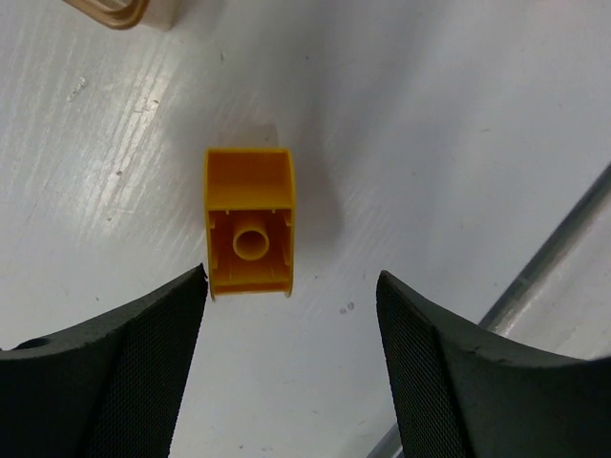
Operator: what is distance of the orange lego at (250, 222) to the camera
Measure in meters. Roughly is fine.
Robot: 0.14 meters
Operator: If you stretched a string from the surface at (175, 289) straight to the orange lego at (250, 222), how long would it be? Measure in meters. Roughly is fine.
Robot: 0.04 meters
Operator: Is the surface at (490, 322) or the surface at (451, 121) the nearer one?
Robot: The surface at (451, 121)
Operator: What's the range from the camera to the surface at (175, 289)? Measure in meters. Roughly is fine.
Robot: 0.12 meters
